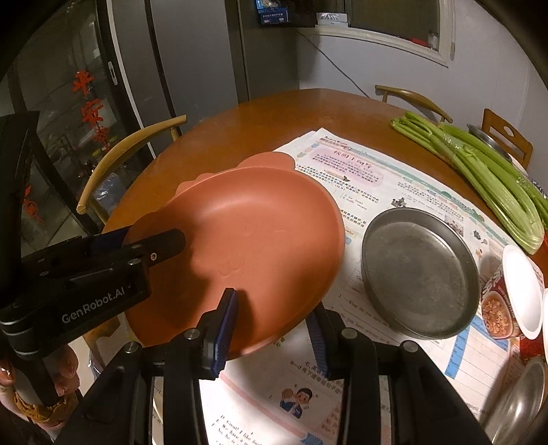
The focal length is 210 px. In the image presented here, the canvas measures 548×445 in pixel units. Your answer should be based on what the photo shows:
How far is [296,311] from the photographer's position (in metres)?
0.108

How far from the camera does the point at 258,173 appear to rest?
15.4 centimetres

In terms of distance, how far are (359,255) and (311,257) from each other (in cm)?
7.9

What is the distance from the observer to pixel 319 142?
305 millimetres

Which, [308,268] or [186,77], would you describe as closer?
[308,268]

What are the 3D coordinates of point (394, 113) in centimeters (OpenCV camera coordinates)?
(33.7, -34.4, 42.7)

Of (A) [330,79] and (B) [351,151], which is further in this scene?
(A) [330,79]

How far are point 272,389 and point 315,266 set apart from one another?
0.307ft

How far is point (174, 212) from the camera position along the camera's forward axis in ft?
0.522

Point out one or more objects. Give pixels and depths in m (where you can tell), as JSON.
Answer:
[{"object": "metal pan", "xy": [418, 270], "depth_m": 0.164}, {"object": "steel bowl", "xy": [524, 411]}]

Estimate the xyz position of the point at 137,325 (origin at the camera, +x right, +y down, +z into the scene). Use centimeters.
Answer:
(-8.6, 5.5, 10.6)

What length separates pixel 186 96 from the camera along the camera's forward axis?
80.1 cm

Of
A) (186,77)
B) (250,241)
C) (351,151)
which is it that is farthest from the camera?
(186,77)

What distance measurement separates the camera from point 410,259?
172 millimetres

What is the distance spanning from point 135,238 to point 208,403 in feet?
0.464

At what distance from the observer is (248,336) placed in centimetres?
10.8

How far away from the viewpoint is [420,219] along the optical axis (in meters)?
0.188
